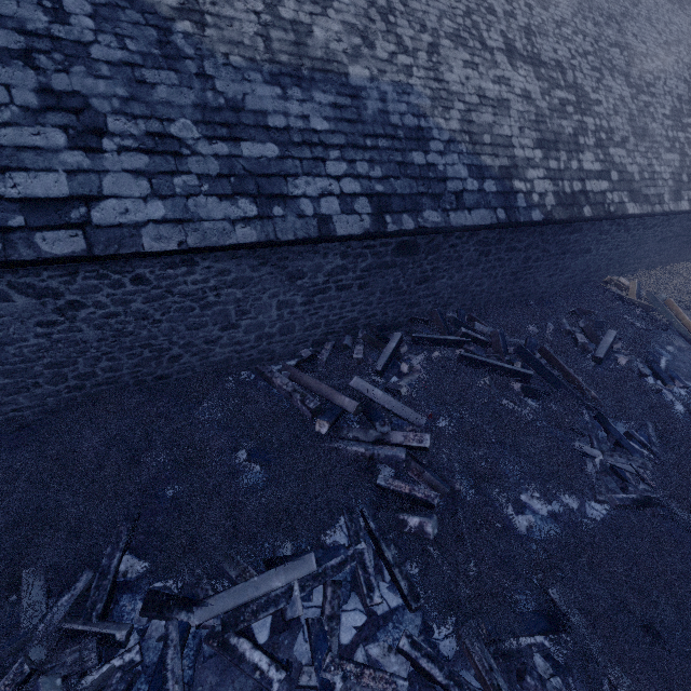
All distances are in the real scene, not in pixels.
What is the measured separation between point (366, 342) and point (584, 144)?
25.5ft

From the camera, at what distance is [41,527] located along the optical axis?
412cm

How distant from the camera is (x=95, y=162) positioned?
406 cm

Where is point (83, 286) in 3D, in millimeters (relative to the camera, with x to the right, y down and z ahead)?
(-3283, -738, 4332)

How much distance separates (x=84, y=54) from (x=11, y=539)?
5719 millimetres

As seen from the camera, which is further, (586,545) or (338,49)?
(338,49)

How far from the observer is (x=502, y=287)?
923 centimetres

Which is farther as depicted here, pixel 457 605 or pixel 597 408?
pixel 597 408

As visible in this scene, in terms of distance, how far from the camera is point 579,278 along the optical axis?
1113 cm

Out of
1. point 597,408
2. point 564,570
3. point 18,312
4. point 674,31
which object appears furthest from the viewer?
point 674,31

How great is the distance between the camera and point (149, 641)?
367 centimetres

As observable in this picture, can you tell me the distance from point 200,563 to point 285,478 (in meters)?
1.41

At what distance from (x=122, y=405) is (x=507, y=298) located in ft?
31.0

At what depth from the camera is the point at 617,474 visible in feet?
20.7

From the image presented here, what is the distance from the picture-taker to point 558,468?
5996mm

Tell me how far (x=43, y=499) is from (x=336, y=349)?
4.98 meters

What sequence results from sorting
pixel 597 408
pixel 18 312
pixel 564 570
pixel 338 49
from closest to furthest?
pixel 18 312 → pixel 564 570 → pixel 338 49 → pixel 597 408

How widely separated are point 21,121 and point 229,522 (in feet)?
17.2

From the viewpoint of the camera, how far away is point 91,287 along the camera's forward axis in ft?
14.4

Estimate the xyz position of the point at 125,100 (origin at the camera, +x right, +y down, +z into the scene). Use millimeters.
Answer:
(-2708, -3014, 4258)

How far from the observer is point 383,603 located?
4.28m

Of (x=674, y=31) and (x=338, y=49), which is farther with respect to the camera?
(x=674, y=31)

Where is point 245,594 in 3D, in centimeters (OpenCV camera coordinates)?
(-116, 288, 400)
